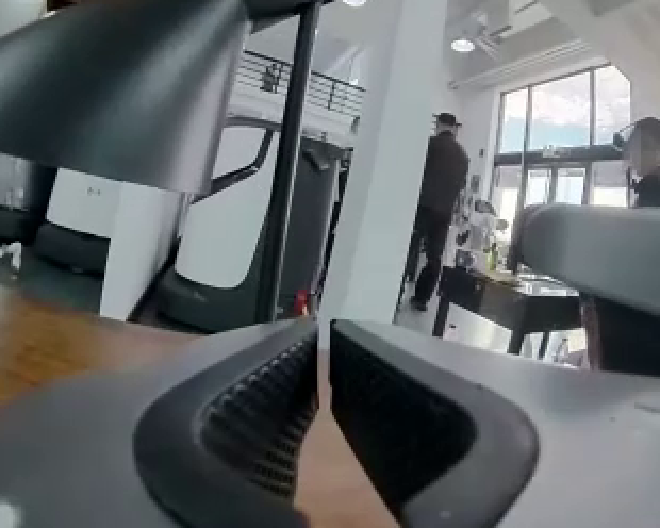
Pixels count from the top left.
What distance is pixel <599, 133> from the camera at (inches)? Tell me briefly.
From where the picture was taken, pixel <599, 133> is about 186.9in away.
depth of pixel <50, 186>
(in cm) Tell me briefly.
The distance between the lens and pixel <50, 186> is 170.3cm.
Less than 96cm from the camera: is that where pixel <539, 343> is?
nope
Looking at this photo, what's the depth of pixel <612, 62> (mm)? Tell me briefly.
The range from the camera to pixel <612, 62> is 1788mm.
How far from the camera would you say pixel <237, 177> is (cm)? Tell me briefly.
In this image, the depth of pixel <237, 177> is roughly 138.9cm.
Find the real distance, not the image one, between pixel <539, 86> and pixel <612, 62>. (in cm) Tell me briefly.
The segment joining pixel <539, 86> and pixel <612, 62> has a length of 534.1cm.
